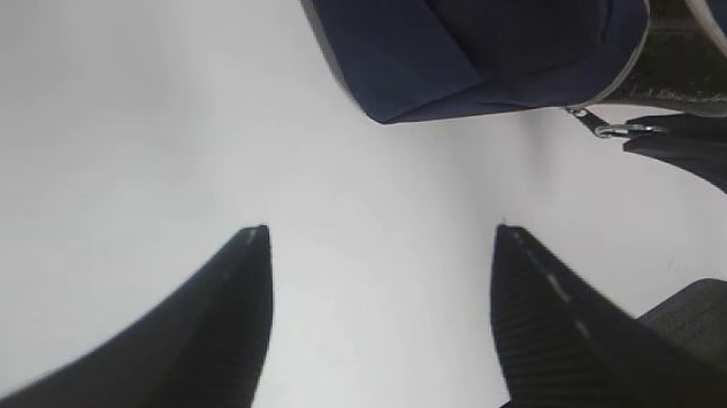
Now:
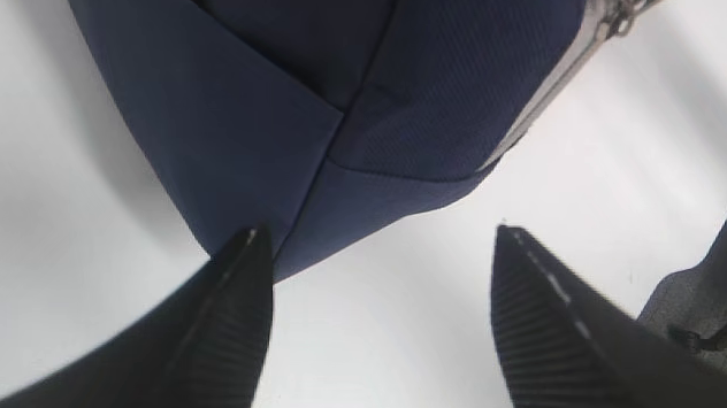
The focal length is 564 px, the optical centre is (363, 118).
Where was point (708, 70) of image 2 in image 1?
out of view
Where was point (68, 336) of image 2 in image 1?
[190, 113]
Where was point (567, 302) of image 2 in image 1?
on the gripper
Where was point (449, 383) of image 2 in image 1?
[469, 280]
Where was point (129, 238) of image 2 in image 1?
[255, 58]
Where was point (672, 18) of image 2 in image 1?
out of view
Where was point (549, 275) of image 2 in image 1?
on the gripper
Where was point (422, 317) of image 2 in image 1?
[465, 219]
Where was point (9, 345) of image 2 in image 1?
[147, 102]
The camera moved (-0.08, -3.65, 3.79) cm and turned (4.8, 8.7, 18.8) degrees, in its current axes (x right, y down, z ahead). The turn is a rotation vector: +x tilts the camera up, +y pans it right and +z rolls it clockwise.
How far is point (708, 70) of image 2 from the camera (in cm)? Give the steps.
Match in image 1: out of view, so can't triangulate
Depth by eye ≈ 51.2 cm
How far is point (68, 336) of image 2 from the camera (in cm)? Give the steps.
Match in image 1: (190, 113)
Lens distortion: small
With the camera's turn undone = (190, 113) rotated by (-4.8, -8.7, -18.8) degrees = (107, 235)
Parallax in y = 235 - 336 = -101 px
Pixels from centre = 235 - 118 = 117 px
Depth = (focal length * move down - pixels from centre * move ahead) / parallax = (564 * (-3.65) - 117 * 3.79) / (-101) = (-2058.6 - 443.43) / (-101) = -2502.03 / (-101) = 24.8 cm
